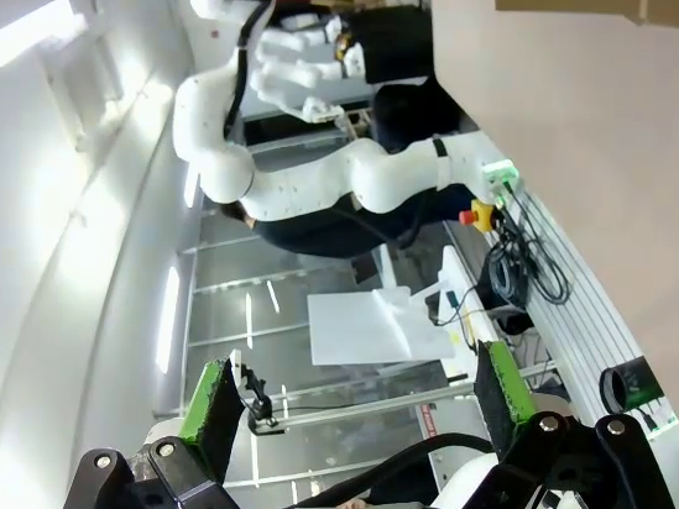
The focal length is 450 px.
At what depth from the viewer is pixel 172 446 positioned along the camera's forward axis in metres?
0.102

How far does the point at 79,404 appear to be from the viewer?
237.9 centimetres

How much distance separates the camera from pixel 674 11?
23.2 centimetres

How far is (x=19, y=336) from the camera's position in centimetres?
202.3

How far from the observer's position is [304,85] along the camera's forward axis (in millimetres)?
3058

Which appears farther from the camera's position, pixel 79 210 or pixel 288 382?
pixel 288 382

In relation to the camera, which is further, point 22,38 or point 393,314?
point 22,38

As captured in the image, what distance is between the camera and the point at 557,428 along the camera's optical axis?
0.093 meters

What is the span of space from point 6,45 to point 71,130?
35.67 inches

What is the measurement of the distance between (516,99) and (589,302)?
42.4 centimetres

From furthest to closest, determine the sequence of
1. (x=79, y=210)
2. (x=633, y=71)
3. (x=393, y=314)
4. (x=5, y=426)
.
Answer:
(x=79, y=210), (x=5, y=426), (x=393, y=314), (x=633, y=71)

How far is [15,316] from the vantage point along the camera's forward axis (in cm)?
203.2

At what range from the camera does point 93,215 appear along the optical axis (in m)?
3.070

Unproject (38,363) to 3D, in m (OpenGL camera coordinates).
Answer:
(-1.729, -0.629, -2.135)

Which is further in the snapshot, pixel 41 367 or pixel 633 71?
pixel 41 367

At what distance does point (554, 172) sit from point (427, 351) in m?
0.762

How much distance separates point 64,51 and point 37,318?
7.168 ft

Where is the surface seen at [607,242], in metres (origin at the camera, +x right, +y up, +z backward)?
(0.341, 0.015, -0.503)

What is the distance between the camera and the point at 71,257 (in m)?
2.693

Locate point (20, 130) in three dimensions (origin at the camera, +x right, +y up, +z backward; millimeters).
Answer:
(-2056, 805, -2311)

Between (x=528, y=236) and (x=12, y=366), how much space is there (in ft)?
8.063

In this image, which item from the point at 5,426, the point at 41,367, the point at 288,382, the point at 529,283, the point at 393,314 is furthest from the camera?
the point at 288,382

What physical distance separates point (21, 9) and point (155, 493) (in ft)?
11.994
